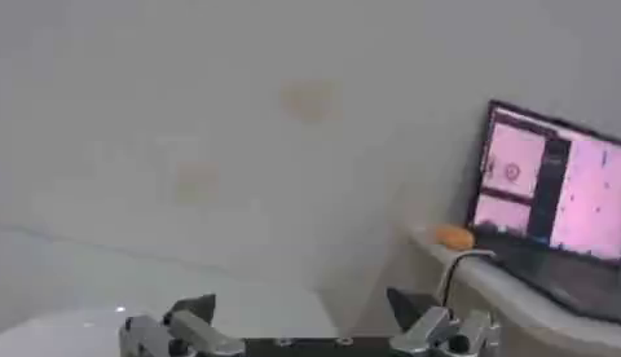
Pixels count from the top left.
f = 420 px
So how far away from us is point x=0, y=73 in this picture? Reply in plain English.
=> The distance from the camera to point x=0, y=73 is 59.9 cm.
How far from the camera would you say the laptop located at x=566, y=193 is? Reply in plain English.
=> The range from the camera to the laptop located at x=566, y=193 is 80.8 cm.
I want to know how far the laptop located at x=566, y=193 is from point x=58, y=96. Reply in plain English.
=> distance from the laptop located at x=566, y=193 to point x=58, y=96 is roughly 88.8 cm
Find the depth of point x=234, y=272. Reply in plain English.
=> Measured from the camera, point x=234, y=272 is 71.9 cm away.
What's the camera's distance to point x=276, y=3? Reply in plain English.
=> From the viewpoint of this photo, point x=276, y=3 is 66.3 cm away.
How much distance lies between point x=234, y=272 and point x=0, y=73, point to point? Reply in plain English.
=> From point x=234, y=272 to point x=0, y=73 it is 47.3 cm.
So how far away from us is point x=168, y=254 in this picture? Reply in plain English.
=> In this image, the depth of point x=168, y=254 is roughly 69.0 cm.
